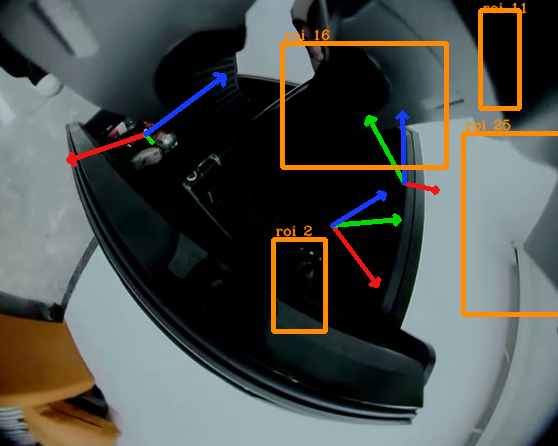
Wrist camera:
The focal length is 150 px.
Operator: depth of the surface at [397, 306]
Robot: 10.8 centimetres
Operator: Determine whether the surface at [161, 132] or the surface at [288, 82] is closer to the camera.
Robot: The surface at [288, 82]
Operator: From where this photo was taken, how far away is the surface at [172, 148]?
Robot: 47.1 centimetres
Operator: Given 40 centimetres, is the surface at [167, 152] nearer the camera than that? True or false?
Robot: False
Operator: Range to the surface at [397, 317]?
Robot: 10.1 centimetres
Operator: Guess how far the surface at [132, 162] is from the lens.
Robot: 40.3 centimetres
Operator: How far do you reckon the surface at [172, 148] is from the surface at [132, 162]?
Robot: 16.3 centimetres
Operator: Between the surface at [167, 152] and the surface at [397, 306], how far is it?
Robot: 74.1 centimetres
